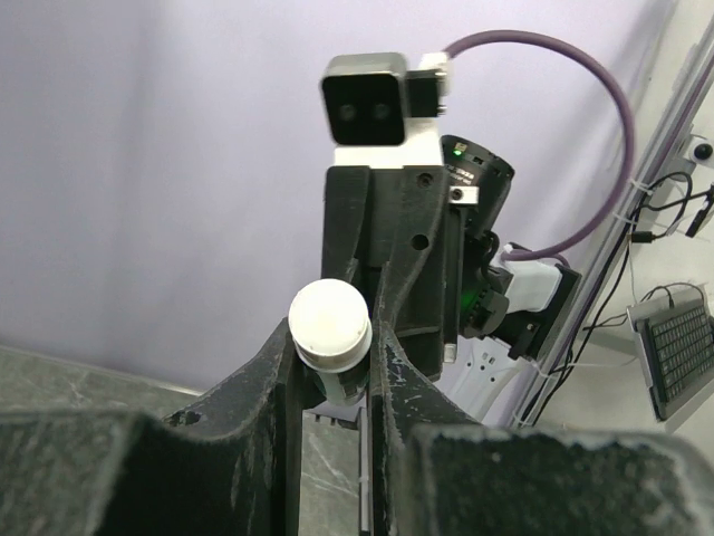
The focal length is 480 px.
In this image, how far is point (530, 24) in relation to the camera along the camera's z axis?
0.716 metres

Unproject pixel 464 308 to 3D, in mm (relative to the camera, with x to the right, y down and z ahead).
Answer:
(79, 30, 352)

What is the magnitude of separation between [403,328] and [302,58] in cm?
60.7

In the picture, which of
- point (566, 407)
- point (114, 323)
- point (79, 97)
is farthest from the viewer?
point (566, 407)

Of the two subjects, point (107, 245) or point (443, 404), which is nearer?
point (443, 404)

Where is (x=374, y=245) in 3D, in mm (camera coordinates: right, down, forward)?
(8, -11, 227)

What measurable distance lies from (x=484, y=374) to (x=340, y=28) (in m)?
0.523

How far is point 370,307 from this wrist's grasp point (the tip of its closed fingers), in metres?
0.063

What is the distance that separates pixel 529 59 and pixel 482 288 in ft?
1.788

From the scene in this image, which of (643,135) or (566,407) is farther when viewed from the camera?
(566,407)

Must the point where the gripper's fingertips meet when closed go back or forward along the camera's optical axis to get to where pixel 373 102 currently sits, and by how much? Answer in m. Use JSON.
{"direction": "forward", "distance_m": 0.090}

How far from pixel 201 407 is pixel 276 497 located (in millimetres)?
20

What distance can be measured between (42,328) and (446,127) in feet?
2.602

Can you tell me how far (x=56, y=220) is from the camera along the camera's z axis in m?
0.792

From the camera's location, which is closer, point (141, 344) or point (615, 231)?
point (615, 231)

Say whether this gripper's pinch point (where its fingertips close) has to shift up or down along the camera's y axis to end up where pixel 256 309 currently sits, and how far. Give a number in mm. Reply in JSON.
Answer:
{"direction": "down", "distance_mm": 56}

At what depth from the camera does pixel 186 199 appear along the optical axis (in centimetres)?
78.0

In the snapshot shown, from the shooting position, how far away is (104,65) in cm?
70.4

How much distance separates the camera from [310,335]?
0.358 ft

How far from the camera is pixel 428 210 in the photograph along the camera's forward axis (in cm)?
21.9

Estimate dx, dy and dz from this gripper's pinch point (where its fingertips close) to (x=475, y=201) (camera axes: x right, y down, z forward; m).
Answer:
(0.064, -0.052, 0.091)

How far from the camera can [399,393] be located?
8.7 centimetres

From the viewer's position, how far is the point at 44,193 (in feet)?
2.541

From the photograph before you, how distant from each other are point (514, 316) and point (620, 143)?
1.416 ft

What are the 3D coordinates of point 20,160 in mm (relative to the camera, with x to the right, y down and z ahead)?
(-528, -169, 754)

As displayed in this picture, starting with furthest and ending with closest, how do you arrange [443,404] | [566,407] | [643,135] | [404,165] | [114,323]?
[566,407], [114,323], [643,135], [404,165], [443,404]

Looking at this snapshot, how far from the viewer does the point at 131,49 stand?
697mm
